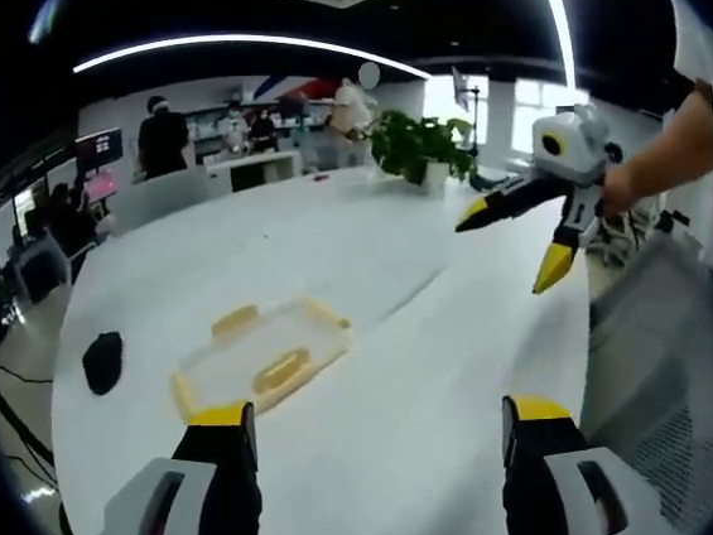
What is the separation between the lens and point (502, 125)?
430.1 centimetres

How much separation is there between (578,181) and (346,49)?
18.201 ft

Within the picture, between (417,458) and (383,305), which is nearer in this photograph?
(417,458)

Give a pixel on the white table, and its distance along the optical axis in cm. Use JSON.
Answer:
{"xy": [398, 259], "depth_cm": 44.1}

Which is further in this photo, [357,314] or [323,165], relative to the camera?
[323,165]

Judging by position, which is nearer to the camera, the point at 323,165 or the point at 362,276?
the point at 362,276

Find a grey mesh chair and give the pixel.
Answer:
[675, 353]

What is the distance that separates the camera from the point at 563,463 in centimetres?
4.3

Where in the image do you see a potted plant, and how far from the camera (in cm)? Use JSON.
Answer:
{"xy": [417, 145], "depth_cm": 73.5}

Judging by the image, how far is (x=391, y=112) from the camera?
83.1cm

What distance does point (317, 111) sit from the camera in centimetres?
476.9

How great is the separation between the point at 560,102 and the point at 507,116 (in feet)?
4.017

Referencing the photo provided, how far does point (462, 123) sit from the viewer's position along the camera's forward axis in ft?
2.539

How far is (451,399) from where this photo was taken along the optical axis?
0.204 metres

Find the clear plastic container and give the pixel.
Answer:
(265, 360)

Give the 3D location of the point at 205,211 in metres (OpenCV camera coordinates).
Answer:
(-0.520, -0.194, 0.799)

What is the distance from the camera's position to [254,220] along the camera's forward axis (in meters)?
0.656

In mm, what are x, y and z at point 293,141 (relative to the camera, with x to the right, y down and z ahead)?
(-979, -1889, 3663)

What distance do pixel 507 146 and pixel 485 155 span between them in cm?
55.2

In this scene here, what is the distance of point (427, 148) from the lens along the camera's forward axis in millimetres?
757

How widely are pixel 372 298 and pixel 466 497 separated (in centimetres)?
25.7
